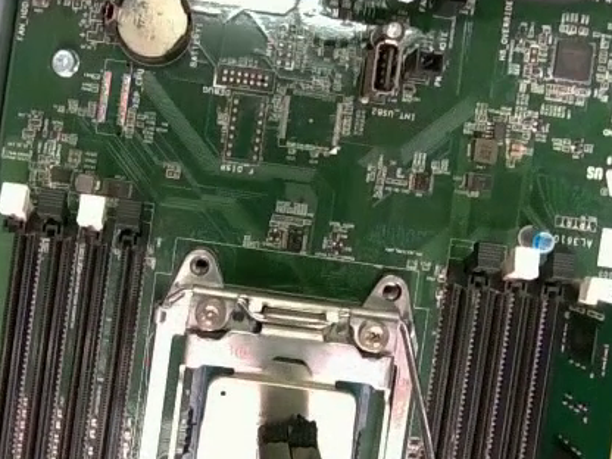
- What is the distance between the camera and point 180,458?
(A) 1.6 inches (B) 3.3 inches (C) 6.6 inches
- C
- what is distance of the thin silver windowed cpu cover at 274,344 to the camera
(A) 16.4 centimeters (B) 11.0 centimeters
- A
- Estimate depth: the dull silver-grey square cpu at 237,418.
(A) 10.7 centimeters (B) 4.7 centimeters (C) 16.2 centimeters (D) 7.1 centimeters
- C
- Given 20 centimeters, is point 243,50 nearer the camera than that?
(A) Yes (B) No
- A
